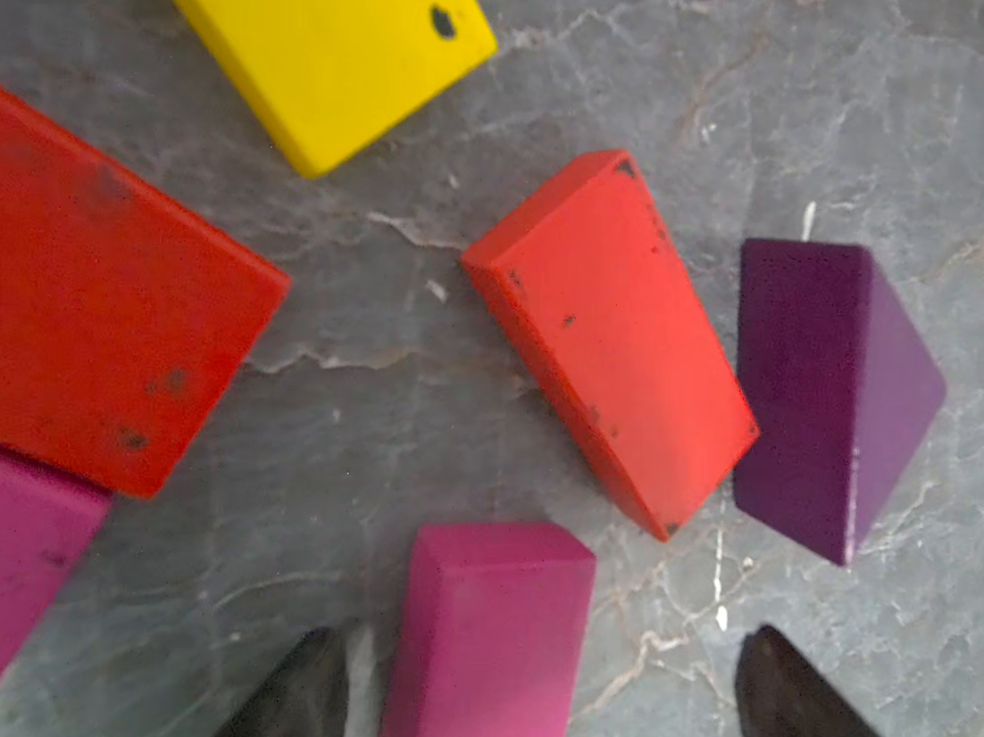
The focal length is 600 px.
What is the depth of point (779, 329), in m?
0.122
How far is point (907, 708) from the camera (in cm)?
19.4
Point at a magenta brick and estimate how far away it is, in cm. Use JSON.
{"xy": [499, 580], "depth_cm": 9.3}
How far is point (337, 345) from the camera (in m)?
0.091
